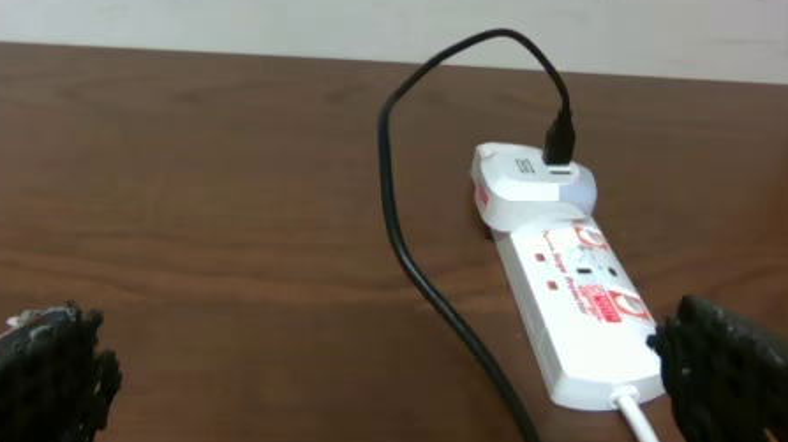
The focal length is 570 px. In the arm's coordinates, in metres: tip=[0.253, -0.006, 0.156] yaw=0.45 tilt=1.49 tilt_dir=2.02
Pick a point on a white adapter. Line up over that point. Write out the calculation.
White adapter: pixel (586, 312)
Going straight down, the gripper lands: below the image
Error right in the image ≈ 0.120 m
Error up in the image ≈ 0.152 m
Image right, in the arm's axes = (cos(yaw), sin(yaw)) = (cos(0.45), sin(0.45)) = (0.900, 0.435)
Image up, in the arm's axes = (-sin(yaw), cos(yaw)) = (-0.435, 0.900)
Move = error right * image right + error up * image up = 0.120 * (0.900, 0.435) + 0.152 * (-0.435, 0.900) = (0.042, 0.189) m
Goal = tip + move = (0.253, -0.006) + (0.042, 0.189) = (0.295, 0.183) m
Length of the move = sqrt(0.042^2 + 0.189^2) = 0.194 m
Lined up before moving (within 0.02 m)? 0.194 >= 0.02, so no
